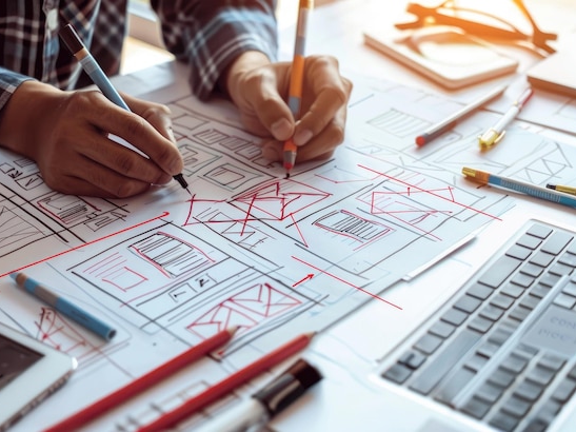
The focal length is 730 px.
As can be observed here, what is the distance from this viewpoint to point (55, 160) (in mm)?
738

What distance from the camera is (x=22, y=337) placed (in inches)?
20.8

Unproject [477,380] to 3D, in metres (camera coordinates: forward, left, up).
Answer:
(0.50, -0.13, -0.11)

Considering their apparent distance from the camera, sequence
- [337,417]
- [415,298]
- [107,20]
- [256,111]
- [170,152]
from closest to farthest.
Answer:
[337,417] → [415,298] → [170,152] → [256,111] → [107,20]

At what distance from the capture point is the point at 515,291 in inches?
23.4

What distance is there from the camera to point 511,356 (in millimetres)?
523

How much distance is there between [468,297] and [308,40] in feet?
2.24

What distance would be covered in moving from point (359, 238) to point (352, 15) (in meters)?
0.70

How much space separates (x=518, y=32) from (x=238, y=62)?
1.53 feet

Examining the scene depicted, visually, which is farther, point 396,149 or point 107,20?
point 107,20

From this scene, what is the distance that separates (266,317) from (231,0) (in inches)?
26.1

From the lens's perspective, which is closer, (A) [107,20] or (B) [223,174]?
(B) [223,174]

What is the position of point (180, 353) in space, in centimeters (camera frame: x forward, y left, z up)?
(53, 8, -10)

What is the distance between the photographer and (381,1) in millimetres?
1326

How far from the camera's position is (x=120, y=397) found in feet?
1.58

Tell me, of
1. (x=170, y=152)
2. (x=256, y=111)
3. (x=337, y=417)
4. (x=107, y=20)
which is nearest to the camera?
(x=337, y=417)

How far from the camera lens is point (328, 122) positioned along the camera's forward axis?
83cm

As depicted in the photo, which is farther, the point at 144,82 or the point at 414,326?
the point at 144,82

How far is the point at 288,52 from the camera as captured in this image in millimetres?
1122

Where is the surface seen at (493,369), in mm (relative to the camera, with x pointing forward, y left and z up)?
(511, -145, -108)

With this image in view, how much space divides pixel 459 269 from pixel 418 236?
62mm

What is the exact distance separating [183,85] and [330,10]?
40cm

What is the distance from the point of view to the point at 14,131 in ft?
2.65
